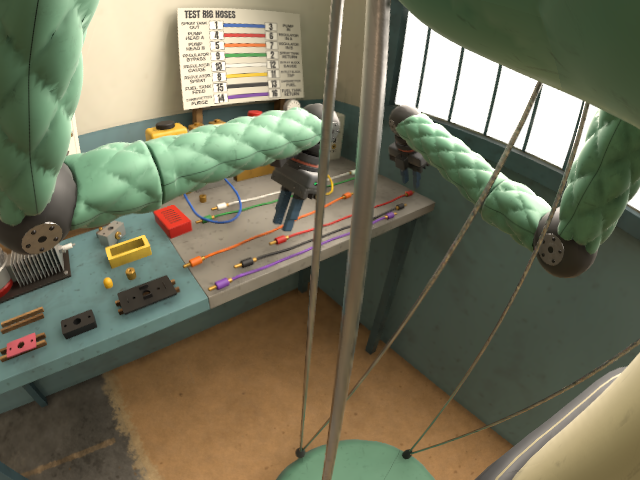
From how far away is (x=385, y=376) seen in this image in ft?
4.216

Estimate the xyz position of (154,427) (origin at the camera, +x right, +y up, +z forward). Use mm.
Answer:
(-609, -690, 967)

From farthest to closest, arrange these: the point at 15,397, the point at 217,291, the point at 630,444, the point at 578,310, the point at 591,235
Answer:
the point at 15,397, the point at 578,310, the point at 217,291, the point at 591,235, the point at 630,444

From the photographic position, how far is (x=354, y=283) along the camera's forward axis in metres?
0.103

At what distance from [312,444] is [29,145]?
3.845 ft

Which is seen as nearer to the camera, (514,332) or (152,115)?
(152,115)

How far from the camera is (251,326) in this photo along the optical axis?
57.23 inches

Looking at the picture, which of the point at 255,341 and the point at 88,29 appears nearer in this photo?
the point at 88,29

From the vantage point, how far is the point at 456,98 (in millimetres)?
841

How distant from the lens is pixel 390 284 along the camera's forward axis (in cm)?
115.3

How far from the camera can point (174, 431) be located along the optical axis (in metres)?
0.973

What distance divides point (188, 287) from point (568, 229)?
0.632m

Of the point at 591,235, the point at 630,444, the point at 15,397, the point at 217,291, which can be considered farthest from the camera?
the point at 15,397

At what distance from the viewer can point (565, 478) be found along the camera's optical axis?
0.288 ft

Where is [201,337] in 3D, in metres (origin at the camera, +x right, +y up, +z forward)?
(-0.530, -0.436, 1.361)

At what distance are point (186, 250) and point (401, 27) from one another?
0.890 metres

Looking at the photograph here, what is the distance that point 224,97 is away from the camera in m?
0.870

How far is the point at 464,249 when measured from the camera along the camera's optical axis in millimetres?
987

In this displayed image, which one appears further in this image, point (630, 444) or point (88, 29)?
point (88, 29)

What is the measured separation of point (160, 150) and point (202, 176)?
0.228 ft

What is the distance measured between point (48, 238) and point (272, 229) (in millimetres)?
515

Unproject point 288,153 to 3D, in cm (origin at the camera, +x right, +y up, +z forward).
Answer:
(-5.2, 14.4, 53.1)

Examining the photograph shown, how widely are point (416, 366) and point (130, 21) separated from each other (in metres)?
1.616
